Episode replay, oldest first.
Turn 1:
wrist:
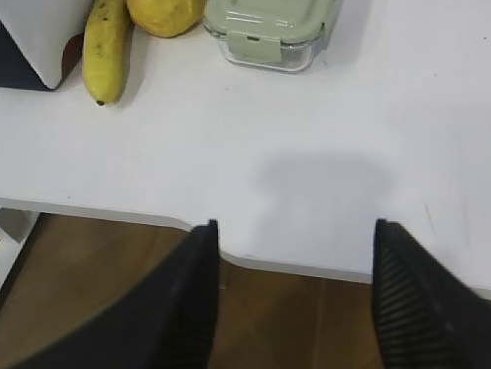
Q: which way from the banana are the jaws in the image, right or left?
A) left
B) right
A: B)
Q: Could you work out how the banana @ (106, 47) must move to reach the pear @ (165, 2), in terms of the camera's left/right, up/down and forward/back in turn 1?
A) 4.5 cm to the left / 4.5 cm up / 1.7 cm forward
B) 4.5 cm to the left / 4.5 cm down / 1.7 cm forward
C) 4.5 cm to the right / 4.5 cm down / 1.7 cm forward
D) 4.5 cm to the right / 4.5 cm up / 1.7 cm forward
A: D)
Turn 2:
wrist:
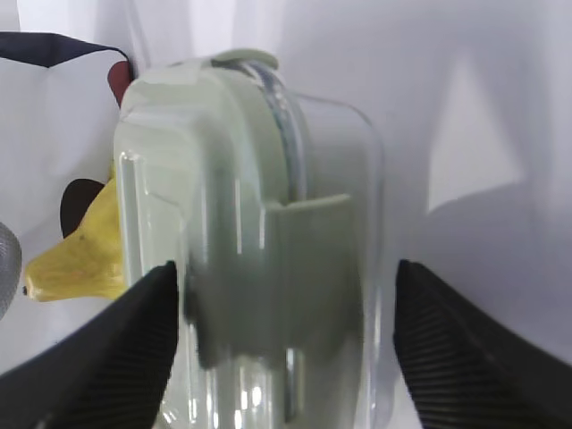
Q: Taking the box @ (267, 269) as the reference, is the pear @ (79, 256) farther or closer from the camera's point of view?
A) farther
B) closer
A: A)
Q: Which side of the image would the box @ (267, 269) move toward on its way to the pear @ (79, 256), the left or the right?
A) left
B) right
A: A)
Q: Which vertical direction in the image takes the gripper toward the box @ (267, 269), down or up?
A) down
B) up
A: B)
